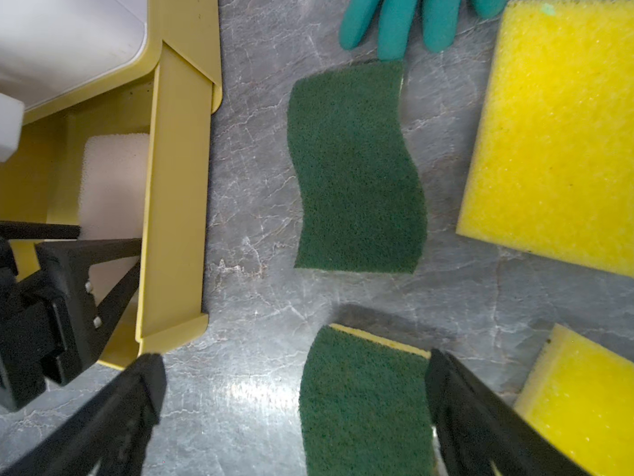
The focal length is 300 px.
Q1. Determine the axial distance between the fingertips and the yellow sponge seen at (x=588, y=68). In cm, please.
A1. Along the tool axis, the yellow sponge seen at (x=588, y=68) sits beyond the tool tip by 8.9 centimetres.

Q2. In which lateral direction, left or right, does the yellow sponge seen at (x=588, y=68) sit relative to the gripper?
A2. Measured against the claw, the yellow sponge seen at (x=588, y=68) lies right.

